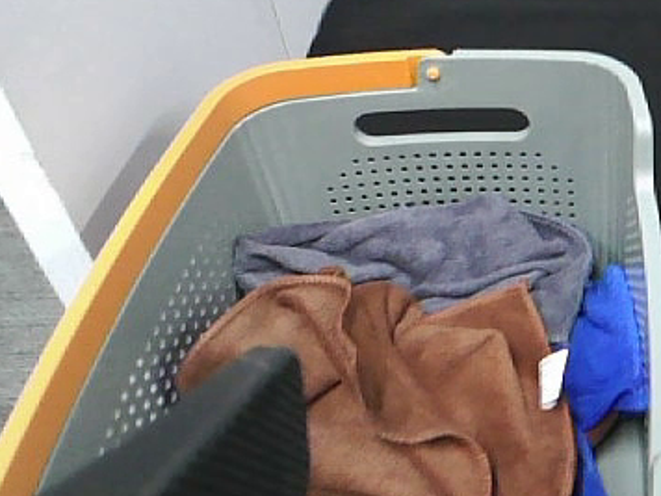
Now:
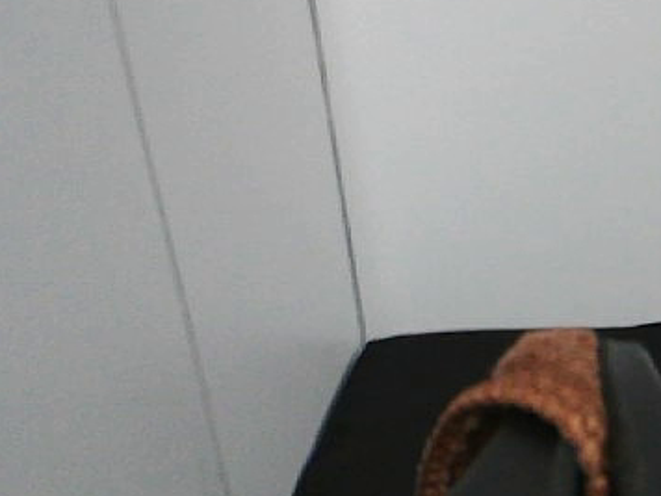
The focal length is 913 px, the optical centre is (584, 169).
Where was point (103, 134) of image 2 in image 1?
out of view
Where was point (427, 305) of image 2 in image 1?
out of view
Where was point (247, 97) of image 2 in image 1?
out of view
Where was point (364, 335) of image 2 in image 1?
out of view
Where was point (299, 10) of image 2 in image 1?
out of view
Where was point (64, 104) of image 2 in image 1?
out of view
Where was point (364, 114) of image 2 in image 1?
out of view
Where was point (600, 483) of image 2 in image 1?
on the gripper
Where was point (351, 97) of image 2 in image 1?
out of view
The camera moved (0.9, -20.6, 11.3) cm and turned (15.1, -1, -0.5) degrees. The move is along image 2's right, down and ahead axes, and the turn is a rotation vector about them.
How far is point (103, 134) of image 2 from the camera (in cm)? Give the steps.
Match in image 1: out of view, so can't triangulate
Depth ≈ 53.3 cm
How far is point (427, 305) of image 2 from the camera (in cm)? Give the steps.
Match in image 1: out of view, so can't triangulate
Depth ≈ 108.2 cm
